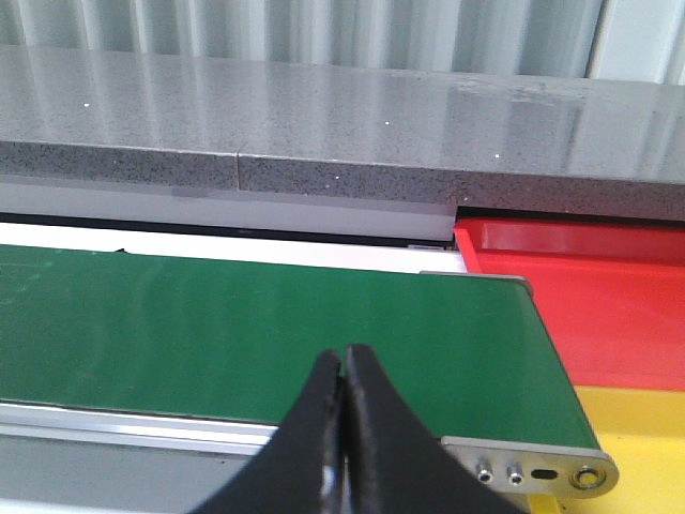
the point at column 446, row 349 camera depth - 301 mm
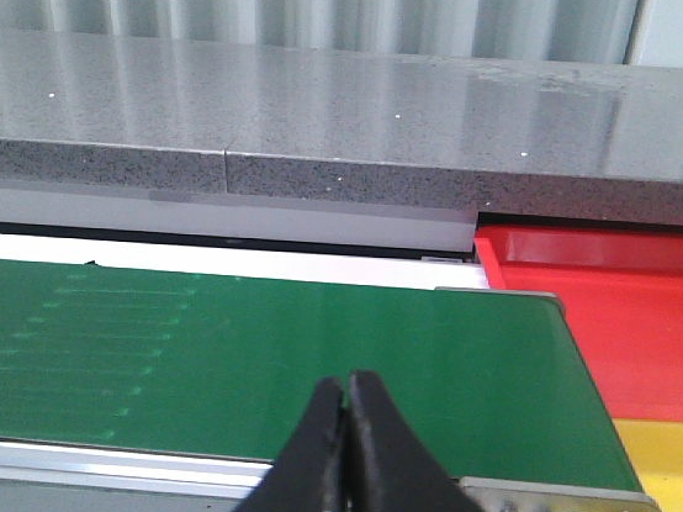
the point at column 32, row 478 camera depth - 258 mm
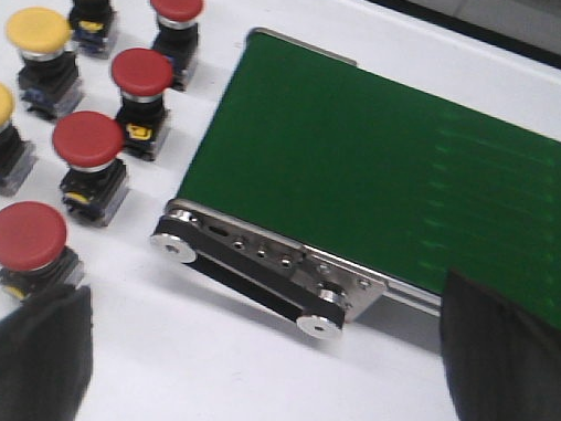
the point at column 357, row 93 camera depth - 368 mm
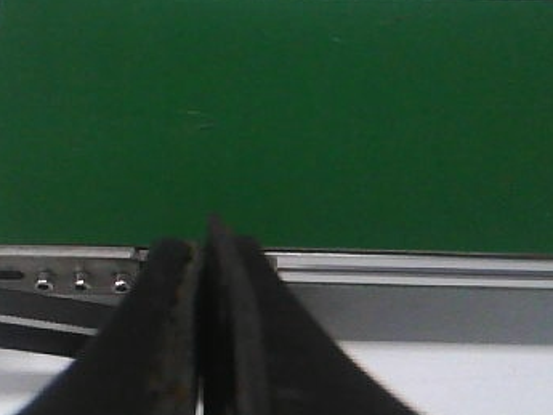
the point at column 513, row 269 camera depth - 311 mm
